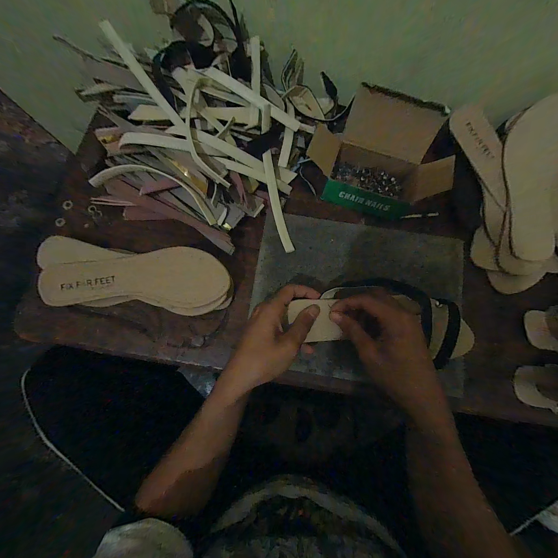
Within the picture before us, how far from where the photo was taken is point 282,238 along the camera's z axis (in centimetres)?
33.2

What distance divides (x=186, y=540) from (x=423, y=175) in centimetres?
53.6

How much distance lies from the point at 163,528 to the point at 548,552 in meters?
0.83

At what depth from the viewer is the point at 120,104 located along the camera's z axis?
1.054 feet

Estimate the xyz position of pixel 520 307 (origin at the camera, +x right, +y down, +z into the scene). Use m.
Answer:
(0.338, 0.039, 0.332)

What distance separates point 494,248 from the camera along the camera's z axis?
34.8 centimetres

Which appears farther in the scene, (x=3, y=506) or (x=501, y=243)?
(x=501, y=243)

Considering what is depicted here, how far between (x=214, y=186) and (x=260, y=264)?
0.387 feet

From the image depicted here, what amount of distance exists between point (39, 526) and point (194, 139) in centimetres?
47.8

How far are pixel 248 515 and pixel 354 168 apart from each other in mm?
514

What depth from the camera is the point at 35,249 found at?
0.31m

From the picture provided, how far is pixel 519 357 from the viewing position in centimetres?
32.7

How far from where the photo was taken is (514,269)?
0.34 meters

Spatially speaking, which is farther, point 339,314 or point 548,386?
point 548,386

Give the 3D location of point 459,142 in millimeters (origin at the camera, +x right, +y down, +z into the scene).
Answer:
(268, -202, 352)

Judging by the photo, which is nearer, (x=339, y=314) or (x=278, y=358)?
(x=278, y=358)

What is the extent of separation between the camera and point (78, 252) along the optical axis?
31.1 cm

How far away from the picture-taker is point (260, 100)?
11.93 inches

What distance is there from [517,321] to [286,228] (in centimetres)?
34.9

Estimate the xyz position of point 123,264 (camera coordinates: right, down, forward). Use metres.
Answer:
(-0.207, -0.019, 0.316)

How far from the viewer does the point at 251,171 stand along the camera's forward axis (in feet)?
1.07
